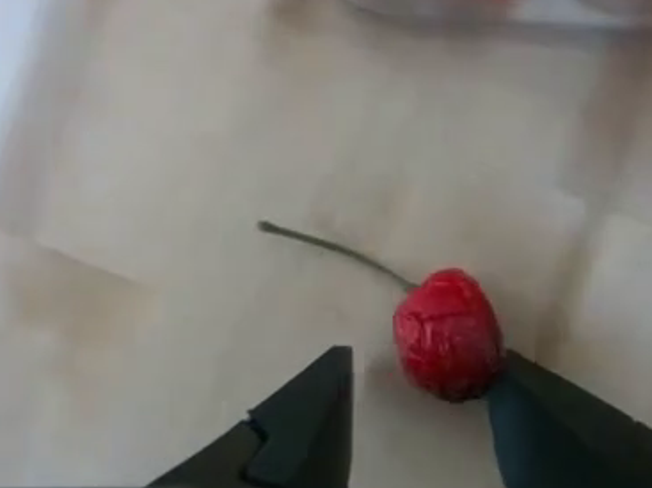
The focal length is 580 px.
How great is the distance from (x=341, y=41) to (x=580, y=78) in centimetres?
4.7

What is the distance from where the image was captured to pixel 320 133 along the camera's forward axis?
4.55 inches

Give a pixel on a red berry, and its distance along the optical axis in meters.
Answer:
(445,332), 0.091 meters

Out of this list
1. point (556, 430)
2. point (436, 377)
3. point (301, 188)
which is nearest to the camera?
point (556, 430)

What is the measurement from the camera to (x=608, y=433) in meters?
0.067

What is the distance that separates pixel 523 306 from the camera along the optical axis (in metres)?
0.109

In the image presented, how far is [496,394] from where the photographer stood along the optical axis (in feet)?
0.316

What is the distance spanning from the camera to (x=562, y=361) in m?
0.107

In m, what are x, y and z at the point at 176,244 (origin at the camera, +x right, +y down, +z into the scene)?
(-0.030, 0.000, 0.119)

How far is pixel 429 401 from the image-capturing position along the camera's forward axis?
11.1 cm

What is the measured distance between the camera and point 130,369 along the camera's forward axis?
0.120m

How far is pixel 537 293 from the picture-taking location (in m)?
0.108

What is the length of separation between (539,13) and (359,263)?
0.059 m

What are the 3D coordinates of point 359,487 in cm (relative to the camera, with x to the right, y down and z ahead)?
(0.7, 4.9, 11.3)

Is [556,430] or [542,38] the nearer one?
[556,430]

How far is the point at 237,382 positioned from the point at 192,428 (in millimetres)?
14

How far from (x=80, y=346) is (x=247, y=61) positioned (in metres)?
0.068

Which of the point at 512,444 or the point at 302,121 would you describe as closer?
the point at 512,444
